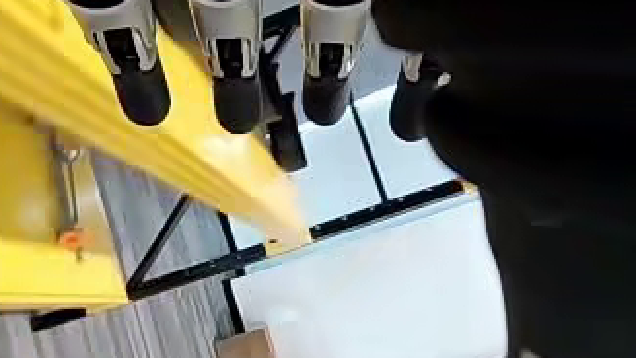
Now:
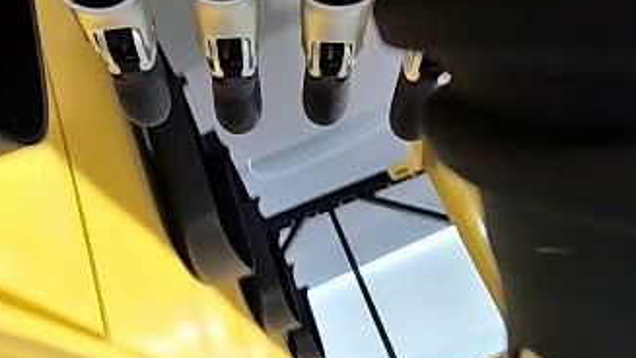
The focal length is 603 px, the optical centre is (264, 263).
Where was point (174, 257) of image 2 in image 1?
out of view
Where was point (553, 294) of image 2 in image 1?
on the gripper
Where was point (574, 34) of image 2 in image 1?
on the gripper
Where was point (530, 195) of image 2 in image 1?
on the gripper
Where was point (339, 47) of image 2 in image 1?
on the gripper
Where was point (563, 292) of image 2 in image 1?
on the gripper
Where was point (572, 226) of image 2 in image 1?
on the gripper
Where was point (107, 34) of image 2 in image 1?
on the gripper
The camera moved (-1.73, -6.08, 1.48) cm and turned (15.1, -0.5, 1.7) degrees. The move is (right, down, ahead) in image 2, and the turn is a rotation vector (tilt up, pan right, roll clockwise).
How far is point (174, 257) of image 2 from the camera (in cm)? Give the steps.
Same point in image 1: out of view, so can't triangulate
Depth by eye ~ 44.2 cm
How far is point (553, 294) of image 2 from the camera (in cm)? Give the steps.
Same point in image 1: it moves with the camera, so can't triangulate
Depth by eye ~ 6.3 cm
